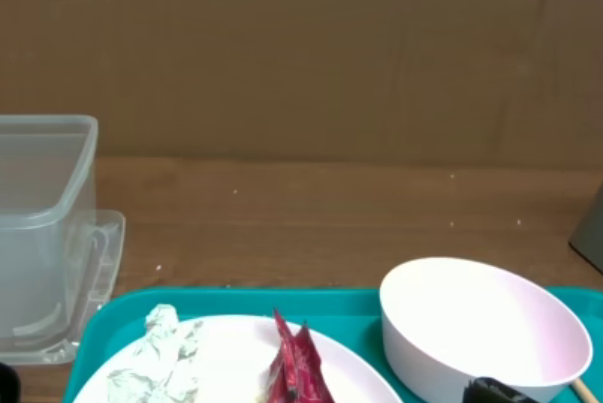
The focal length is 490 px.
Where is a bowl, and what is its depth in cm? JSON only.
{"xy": [478, 322], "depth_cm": 34.2}
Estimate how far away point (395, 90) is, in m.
0.571
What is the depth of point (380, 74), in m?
0.563
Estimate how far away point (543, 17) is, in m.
0.532
